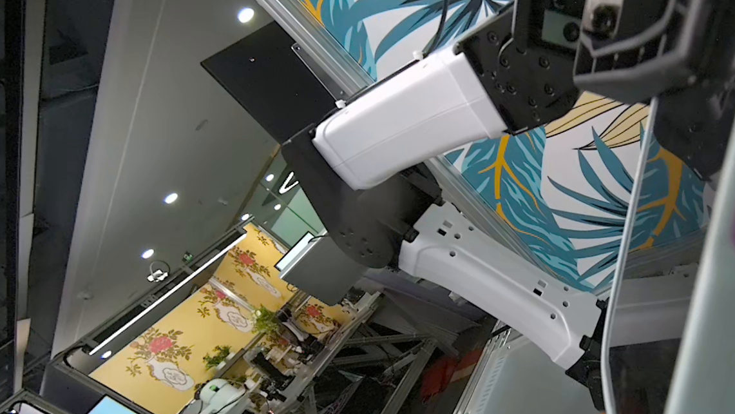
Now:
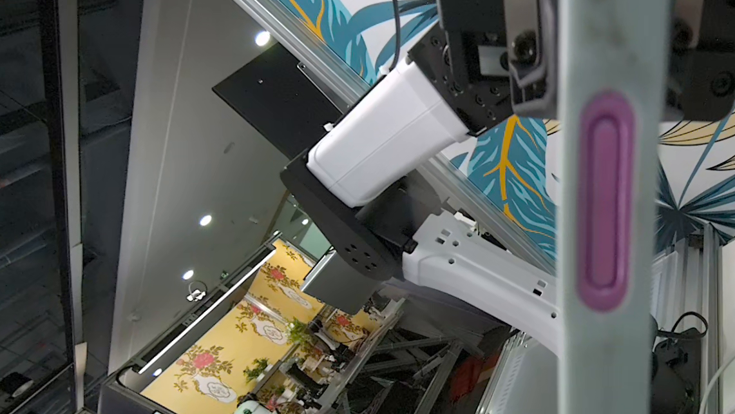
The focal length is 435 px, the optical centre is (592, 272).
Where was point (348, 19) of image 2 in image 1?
[350, 5]
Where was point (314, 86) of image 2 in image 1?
[307, 69]
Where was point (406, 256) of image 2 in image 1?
[406, 245]
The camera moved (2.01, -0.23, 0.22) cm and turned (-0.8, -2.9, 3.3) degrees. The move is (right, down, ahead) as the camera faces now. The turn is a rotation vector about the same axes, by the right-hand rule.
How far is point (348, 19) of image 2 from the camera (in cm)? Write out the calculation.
Same point in image 1: (350, 5)
Lens distortion: small, but non-square pixels can throw off triangulation
Estimated depth ≈ 63.1 cm
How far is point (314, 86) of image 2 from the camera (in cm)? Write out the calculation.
Same point in image 1: (307, 69)
Lens distortion: small, but non-square pixels can throw off triangulation
Estimated depth ≈ 77.4 cm
